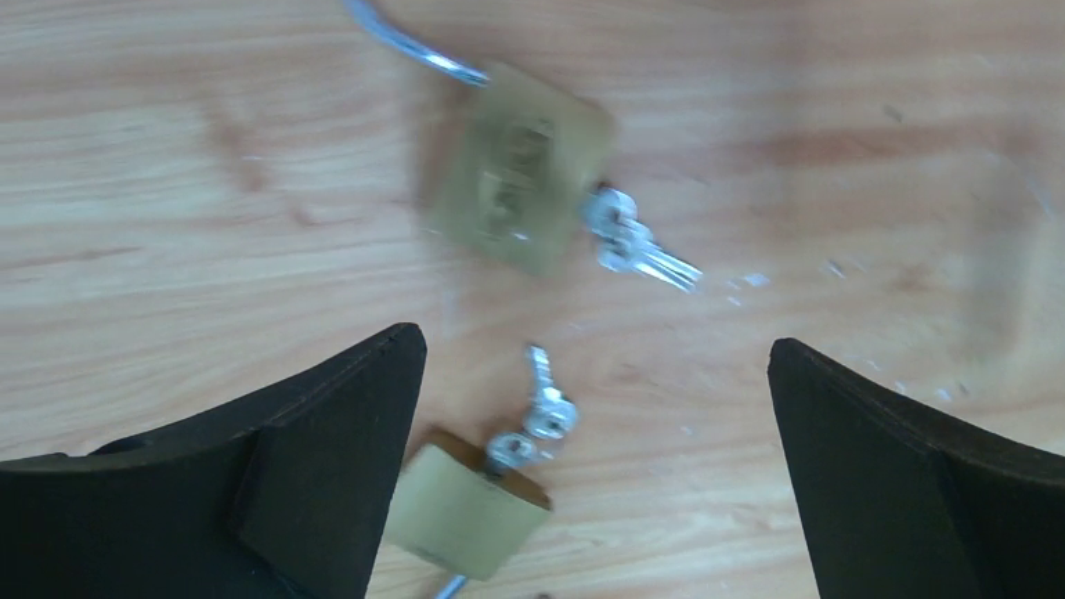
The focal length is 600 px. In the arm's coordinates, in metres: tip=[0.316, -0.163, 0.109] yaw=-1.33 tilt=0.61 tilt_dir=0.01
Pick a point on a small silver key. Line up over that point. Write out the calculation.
Small silver key: pixel (628, 249)
Where the gripper would land: (560, 252)
Error right in the image ≈ 0.028 m
Error up in the image ≈ 0.001 m
Image right, in the arm's axes = (cos(yaw), sin(yaw)) = (cos(-1.33), sin(-1.33)) = (0.238, -0.971)
Image up, in the arm's axes = (-sin(yaw), cos(yaw)) = (0.971, 0.238)
Move = error right · image right + error up · image up = 0.028 · (0.238, -0.971) + 0.001 · (0.971, 0.238) = (0.008, -0.027) m
New position = tip + move = (0.316, -0.163) + (0.008, -0.027) = (0.324, -0.190) m
Length of the move = √(0.008² + (-0.027)²) = 0.028 m
Lined up to begin with (within 0.02 m)? 0.028 ≥ 0.02, so no
